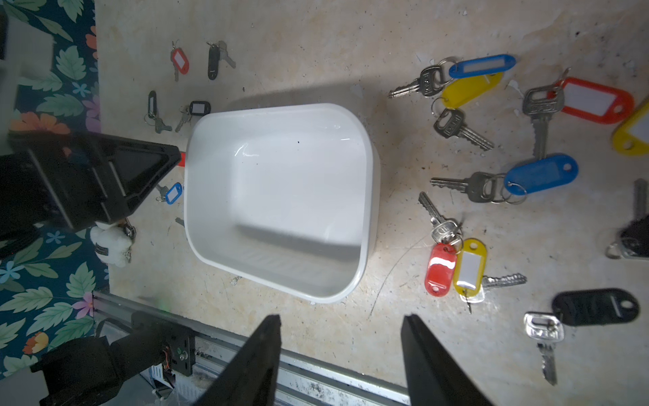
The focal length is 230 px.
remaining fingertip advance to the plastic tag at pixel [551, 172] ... 4.1in
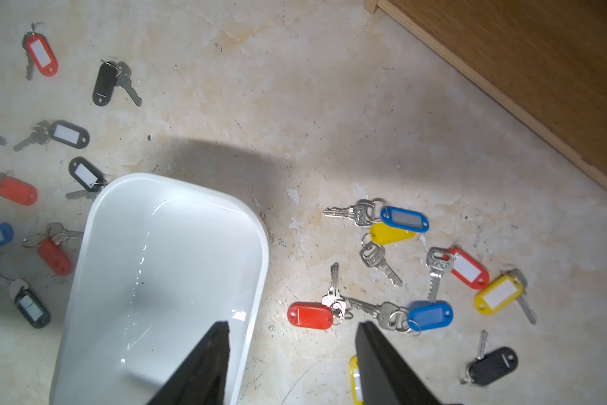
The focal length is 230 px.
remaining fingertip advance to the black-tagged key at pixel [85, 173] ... 7.7in
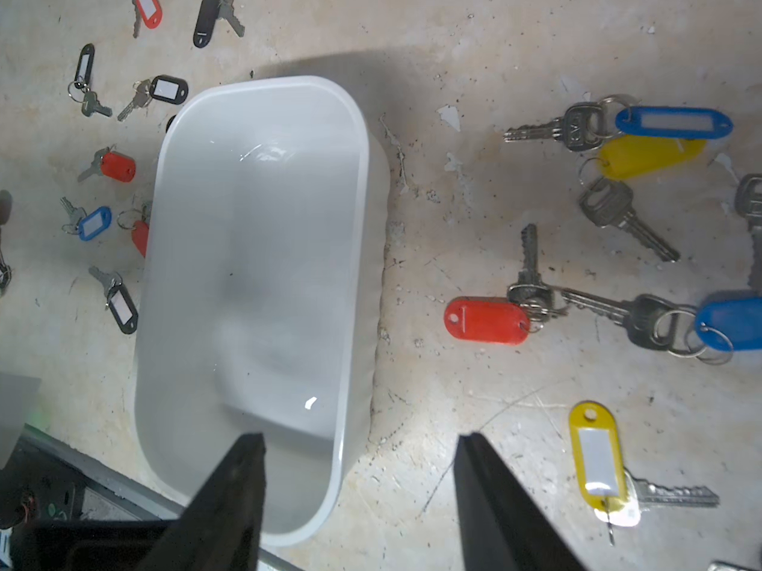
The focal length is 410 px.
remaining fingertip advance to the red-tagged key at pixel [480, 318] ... 5.1in
